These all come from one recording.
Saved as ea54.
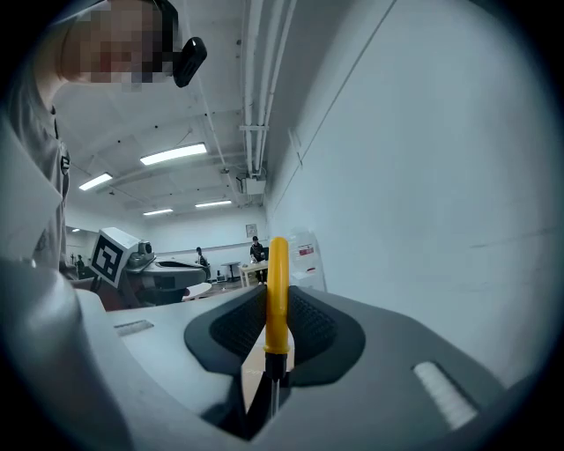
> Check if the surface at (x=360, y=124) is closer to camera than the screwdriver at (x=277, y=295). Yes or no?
No
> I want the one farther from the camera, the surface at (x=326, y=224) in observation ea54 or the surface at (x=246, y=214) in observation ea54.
The surface at (x=246, y=214) in observation ea54
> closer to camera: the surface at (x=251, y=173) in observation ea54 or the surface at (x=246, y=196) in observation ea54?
The surface at (x=251, y=173) in observation ea54
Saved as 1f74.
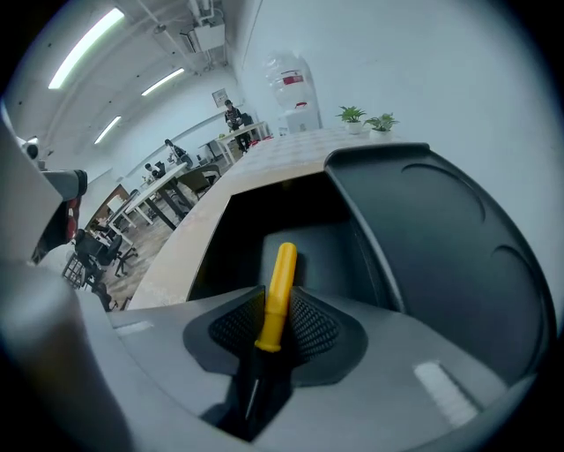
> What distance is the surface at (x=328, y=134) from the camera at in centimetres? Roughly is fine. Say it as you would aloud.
Forty-five centimetres
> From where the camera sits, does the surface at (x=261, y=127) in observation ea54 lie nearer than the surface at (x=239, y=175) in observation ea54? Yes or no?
Yes
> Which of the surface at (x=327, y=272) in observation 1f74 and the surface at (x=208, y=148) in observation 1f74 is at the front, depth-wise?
The surface at (x=327, y=272) in observation 1f74
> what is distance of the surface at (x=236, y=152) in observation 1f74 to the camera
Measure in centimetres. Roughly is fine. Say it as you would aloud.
Three hundred seventy-seven centimetres
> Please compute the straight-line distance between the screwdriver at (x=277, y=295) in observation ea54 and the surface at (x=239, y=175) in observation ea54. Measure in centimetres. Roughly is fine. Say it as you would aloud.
Three hundred thirty-five centimetres
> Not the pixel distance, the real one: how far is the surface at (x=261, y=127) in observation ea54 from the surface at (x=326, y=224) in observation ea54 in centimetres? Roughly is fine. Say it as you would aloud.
One hundred forty-three centimetres
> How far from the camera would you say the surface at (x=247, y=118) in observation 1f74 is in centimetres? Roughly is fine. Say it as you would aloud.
Three hundred thirty-two centimetres
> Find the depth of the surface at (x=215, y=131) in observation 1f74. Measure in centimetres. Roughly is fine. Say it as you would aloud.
Three hundred fifty-nine centimetres
